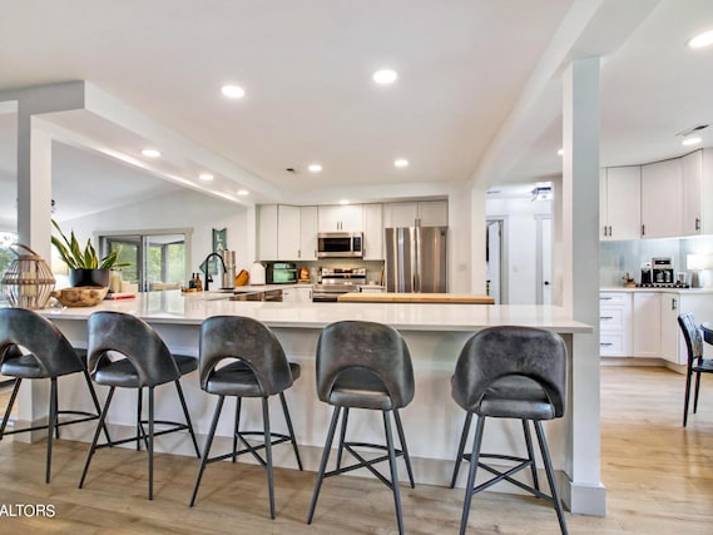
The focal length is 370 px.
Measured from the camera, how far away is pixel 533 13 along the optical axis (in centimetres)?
176

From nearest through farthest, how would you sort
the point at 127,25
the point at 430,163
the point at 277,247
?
the point at 127,25, the point at 430,163, the point at 277,247

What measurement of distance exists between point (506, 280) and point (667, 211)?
271 centimetres

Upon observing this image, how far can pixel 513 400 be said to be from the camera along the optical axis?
1.46 m

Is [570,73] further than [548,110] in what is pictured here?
No

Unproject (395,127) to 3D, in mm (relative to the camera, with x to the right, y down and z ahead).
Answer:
(326, -1208, 3190)

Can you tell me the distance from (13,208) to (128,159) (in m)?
3.76

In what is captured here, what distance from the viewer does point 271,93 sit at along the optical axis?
2545mm

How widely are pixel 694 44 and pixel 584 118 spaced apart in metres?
0.84

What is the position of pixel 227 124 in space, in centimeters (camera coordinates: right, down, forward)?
(-110, -121, 309)

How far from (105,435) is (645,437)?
3.48 metres

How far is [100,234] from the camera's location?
21.2 feet

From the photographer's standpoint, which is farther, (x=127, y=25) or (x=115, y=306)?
(x=115, y=306)

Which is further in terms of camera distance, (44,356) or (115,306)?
(115,306)

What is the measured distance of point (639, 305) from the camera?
4340mm

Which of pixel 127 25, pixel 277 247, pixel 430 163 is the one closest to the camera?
pixel 127 25

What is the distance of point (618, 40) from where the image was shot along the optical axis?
1701 mm

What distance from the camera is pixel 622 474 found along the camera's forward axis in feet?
6.81

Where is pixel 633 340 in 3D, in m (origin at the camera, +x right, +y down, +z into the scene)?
(3.15, 0.83, 4.34)

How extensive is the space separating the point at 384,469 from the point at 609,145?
12.1 ft

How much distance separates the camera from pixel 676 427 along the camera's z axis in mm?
2685

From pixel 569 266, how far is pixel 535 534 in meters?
1.19

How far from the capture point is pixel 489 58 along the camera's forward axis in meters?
2.14
